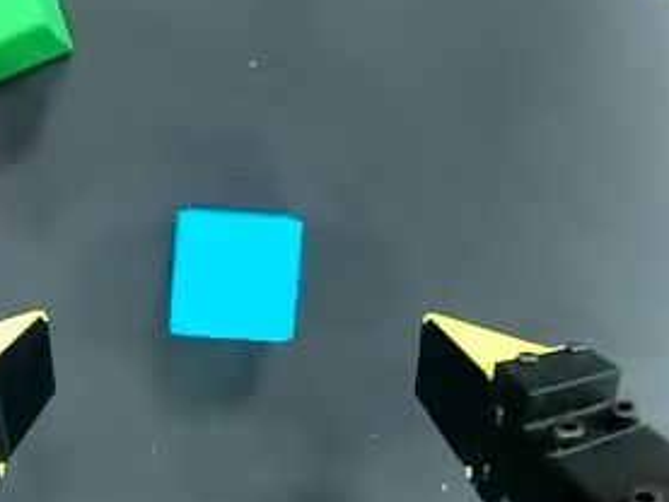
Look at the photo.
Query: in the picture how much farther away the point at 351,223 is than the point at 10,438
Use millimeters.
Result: Around 74 millimetres.
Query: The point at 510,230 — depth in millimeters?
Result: Around 165 millimetres.
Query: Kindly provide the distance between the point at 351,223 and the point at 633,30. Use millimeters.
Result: Around 146 millimetres.
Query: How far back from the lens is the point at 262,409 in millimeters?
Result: Around 154 millimetres.
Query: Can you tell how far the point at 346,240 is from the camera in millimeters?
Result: Around 153 millimetres.
